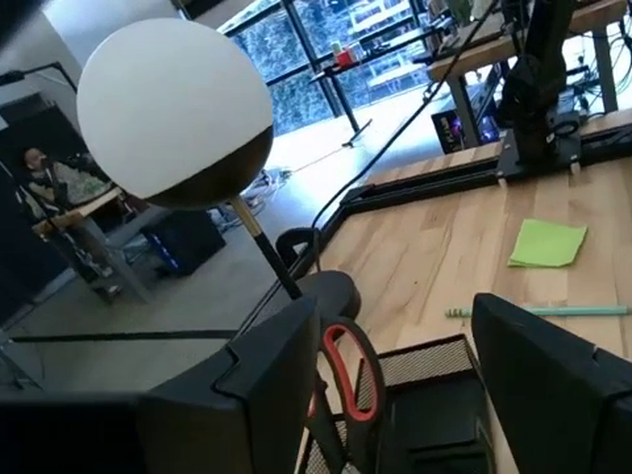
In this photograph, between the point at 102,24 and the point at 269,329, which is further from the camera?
the point at 102,24

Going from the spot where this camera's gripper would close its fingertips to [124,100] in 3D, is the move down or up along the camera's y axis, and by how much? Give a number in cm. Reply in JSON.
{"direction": "up", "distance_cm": 15.6}

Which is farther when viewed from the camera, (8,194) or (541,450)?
(8,194)

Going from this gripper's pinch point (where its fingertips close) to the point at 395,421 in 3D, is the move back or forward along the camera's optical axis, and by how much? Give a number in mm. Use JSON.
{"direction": "forward", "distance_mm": 272}

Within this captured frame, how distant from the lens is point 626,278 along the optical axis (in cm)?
39.0

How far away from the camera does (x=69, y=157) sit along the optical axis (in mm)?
3644

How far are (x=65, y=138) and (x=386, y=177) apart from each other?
3702 mm

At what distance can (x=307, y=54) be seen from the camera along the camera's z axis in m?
4.28

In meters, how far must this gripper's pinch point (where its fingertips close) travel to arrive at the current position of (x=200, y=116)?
0.40

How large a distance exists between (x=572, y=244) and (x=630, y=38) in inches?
102.61

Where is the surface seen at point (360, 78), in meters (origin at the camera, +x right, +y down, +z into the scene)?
(0.442, -1.563, 4.181)

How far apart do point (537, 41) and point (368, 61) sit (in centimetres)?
366.9

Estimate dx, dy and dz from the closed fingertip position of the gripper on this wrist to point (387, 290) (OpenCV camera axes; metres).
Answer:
(0.077, 0.052, 0.462)

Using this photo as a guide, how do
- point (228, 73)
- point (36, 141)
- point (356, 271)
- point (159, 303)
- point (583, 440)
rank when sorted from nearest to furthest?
point (583, 440) → point (228, 73) → point (356, 271) → point (159, 303) → point (36, 141)

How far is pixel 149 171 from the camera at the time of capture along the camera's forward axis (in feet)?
1.47

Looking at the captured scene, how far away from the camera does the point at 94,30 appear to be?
159.95 inches

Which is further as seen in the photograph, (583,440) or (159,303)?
(159,303)

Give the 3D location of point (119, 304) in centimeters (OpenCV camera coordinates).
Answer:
(-155.1, 54.0, 354.1)

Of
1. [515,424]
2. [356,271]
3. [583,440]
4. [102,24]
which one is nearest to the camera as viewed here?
[583,440]

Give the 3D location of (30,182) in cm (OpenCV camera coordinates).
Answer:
(-215.1, -41.4, 345.0)

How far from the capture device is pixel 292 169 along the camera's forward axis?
4185 mm

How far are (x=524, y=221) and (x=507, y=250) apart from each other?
52 mm

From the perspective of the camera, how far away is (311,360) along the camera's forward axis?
0.10 m

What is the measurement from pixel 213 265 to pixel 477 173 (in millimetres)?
2854

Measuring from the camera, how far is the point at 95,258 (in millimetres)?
3528

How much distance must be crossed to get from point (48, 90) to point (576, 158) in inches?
170.43

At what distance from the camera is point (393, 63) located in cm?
399.0
